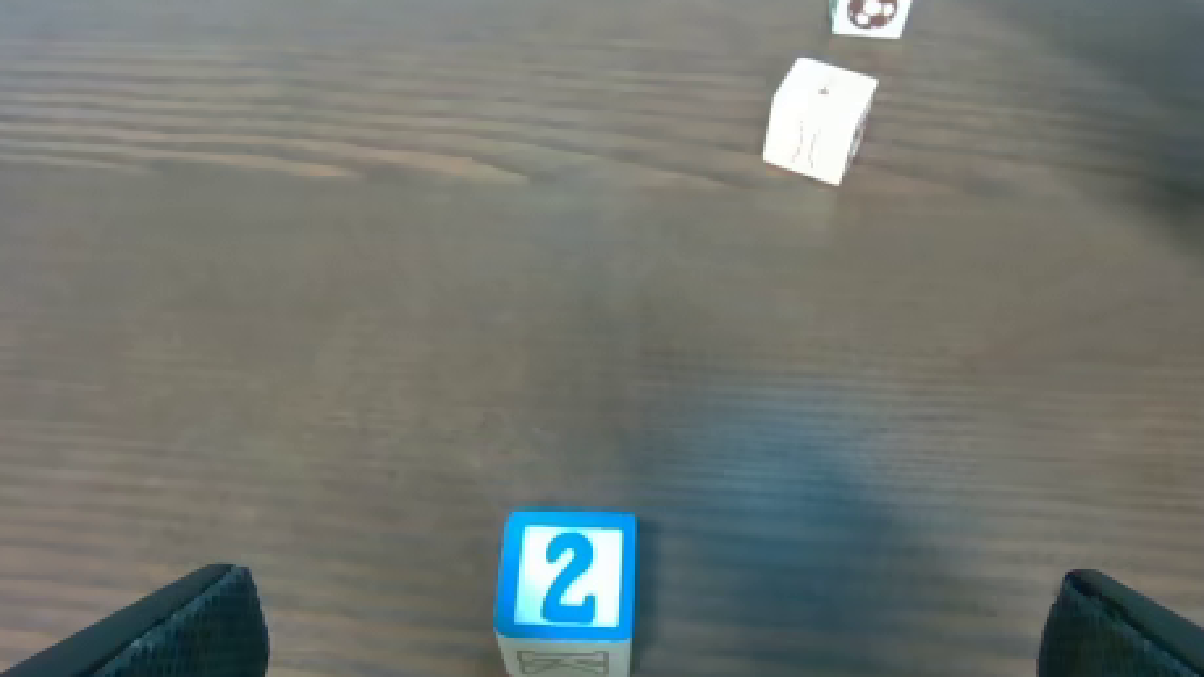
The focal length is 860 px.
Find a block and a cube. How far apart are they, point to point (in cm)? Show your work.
Block: at (567, 547), depth ≈ 19.0 cm
Cube: at (824, 98), depth ≈ 29.7 cm
Difference across the image ≈ 15.0 cm
Depth difference = 29.7 - 19.0 = 10.7 cm
Straight-line distance = sqrt(difference across the image^2 + depth difference^2) = sqrt(15.0^2 + 10.7^2) = 18.4 cm
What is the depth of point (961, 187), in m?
0.32
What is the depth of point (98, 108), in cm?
32.9
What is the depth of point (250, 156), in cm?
31.4
